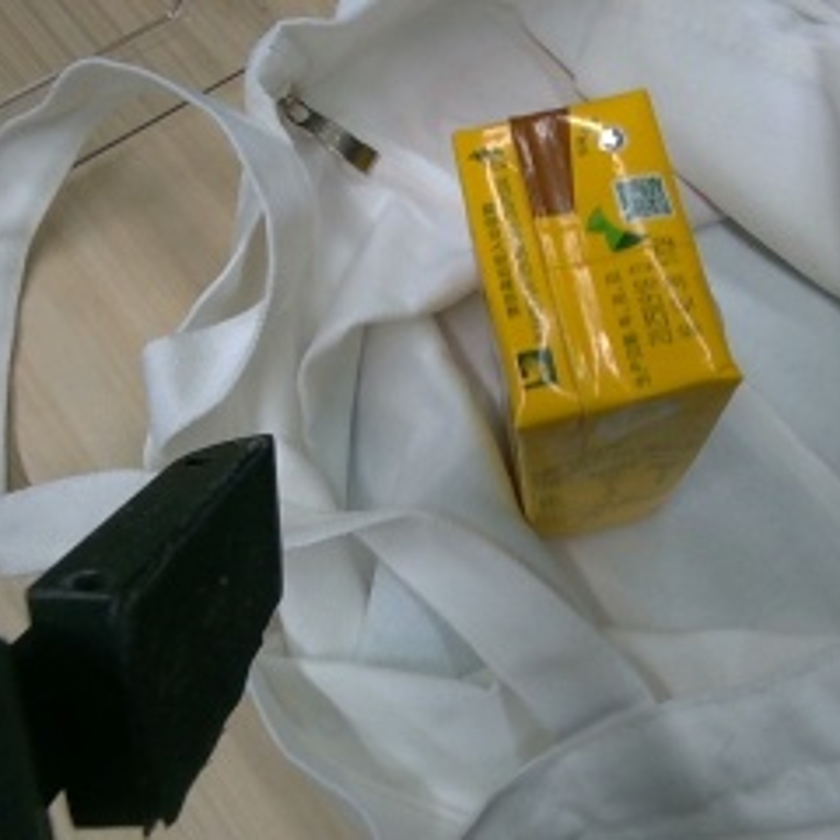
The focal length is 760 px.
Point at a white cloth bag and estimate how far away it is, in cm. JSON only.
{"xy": [628, 680], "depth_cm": 16.7}
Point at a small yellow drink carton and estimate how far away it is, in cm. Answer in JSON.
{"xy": [614, 348], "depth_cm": 13.1}
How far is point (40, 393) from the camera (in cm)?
24.1
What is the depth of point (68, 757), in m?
0.065
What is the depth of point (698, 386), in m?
0.130
